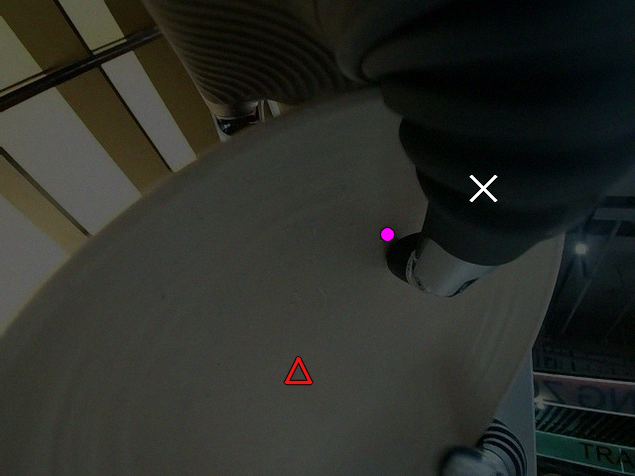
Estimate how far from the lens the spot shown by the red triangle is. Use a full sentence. The distance from the camera to the spot shown by the red triangle is 122 mm.
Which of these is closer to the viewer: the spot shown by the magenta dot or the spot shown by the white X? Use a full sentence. Weighing the spot shown by the magenta dot against the spot shown by the white X for camera distance, the nearer is the spot shown by the white X.
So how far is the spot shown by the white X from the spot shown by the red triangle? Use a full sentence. The distance of the spot shown by the white X from the spot shown by the red triangle is about 95 mm.
